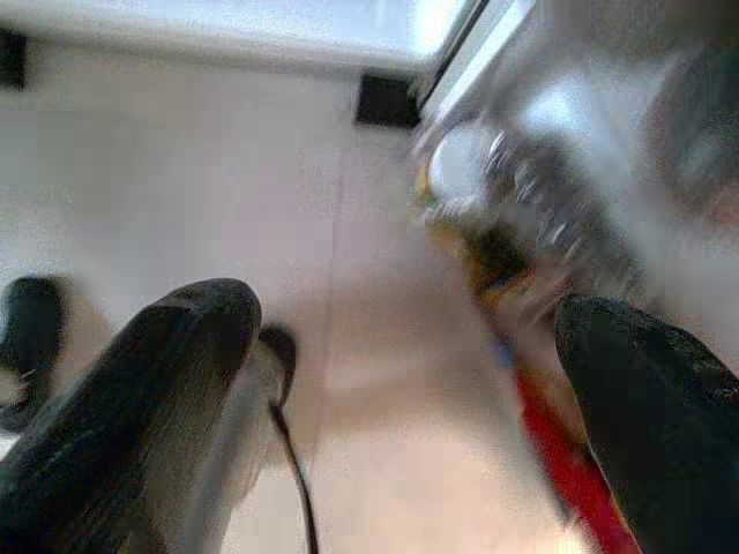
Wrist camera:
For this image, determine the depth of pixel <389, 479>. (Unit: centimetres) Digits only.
66.8
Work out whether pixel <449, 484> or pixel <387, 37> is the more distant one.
pixel <449, 484>
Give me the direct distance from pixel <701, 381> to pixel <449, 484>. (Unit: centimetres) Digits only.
68.2
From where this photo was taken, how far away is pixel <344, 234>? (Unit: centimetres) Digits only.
64.7
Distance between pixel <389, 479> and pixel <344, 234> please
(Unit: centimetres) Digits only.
35.5
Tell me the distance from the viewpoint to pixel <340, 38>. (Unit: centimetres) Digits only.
57.2
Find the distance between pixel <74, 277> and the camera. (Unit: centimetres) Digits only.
61.6
